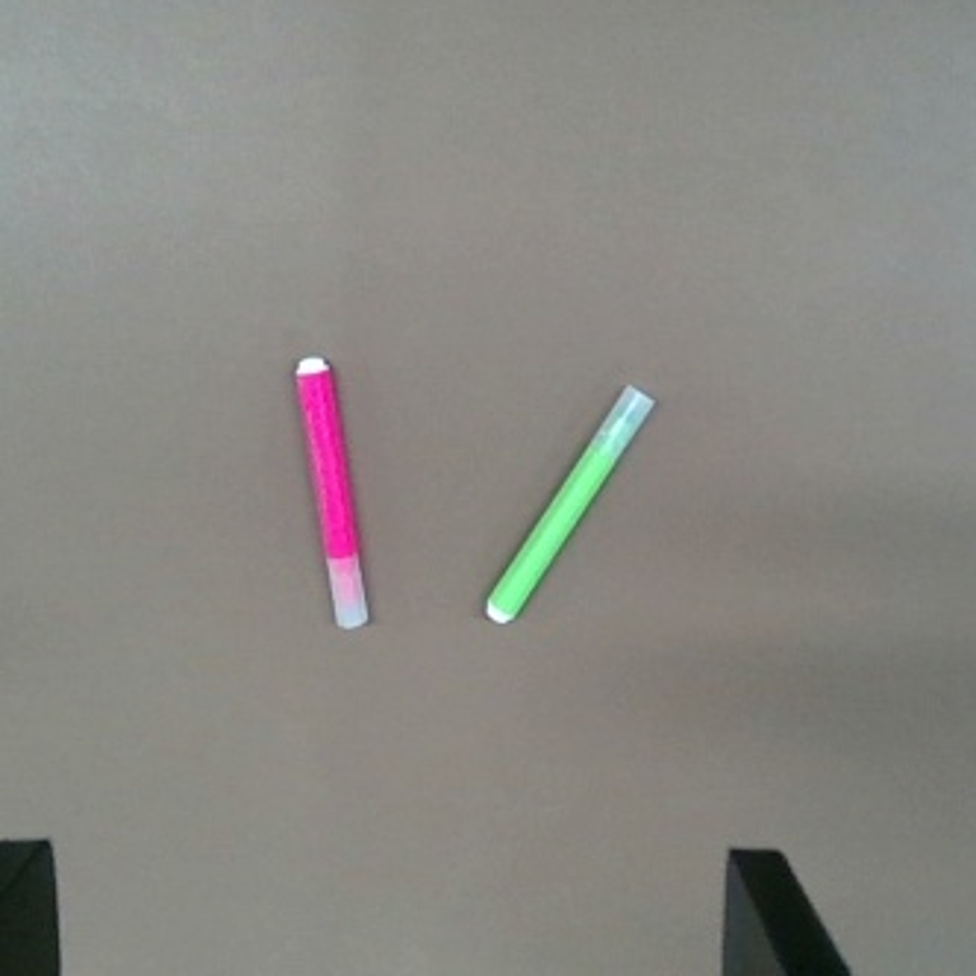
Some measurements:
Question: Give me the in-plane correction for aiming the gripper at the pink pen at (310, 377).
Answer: 0.065m to the left / 0.056m up

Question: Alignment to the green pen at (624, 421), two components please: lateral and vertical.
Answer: 0.085m to the right / 0.035m up

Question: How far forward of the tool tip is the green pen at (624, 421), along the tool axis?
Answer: 0.387m

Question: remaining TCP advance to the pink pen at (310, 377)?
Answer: 0.386m

